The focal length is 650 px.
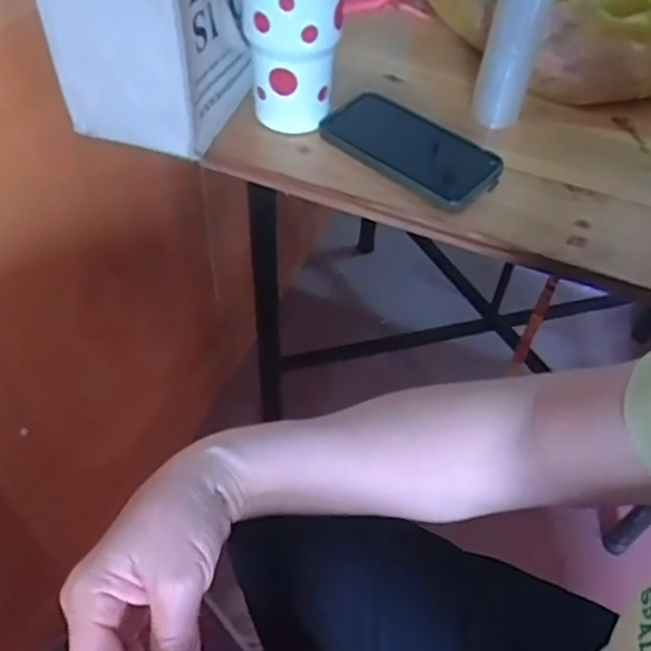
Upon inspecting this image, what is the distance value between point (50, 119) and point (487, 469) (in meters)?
0.518

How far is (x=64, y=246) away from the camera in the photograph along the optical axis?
70.0 centimetres

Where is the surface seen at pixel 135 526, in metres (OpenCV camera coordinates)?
(-0.093, 0.098, 0.320)

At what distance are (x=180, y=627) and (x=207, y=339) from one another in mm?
927

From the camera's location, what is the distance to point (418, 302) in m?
1.464

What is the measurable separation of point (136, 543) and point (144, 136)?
38.0cm

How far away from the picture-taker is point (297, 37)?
0.538 metres

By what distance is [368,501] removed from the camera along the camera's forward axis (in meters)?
0.385

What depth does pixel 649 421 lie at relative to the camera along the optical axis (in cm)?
29.6

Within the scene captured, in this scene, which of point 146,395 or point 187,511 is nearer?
point 187,511

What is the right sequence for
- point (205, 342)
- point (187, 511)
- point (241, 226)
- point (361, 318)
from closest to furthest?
point (187, 511)
point (241, 226)
point (205, 342)
point (361, 318)

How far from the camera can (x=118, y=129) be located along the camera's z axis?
57.8cm

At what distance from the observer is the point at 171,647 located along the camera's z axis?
1.002ft

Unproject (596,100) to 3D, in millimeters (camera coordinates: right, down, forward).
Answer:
(284, -234, 677)

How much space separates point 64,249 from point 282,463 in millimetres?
449

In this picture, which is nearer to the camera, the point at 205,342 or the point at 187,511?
the point at 187,511

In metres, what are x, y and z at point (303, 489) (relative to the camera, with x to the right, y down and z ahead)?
(-0.012, 0.094, 0.372)

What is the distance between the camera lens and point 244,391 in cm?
132.4

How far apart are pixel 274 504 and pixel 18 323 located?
42.1 centimetres

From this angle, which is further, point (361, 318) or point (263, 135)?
point (361, 318)

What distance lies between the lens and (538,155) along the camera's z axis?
2.030ft

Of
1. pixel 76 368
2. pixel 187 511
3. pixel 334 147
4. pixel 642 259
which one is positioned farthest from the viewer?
pixel 76 368

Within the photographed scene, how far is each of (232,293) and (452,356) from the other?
1.467 ft
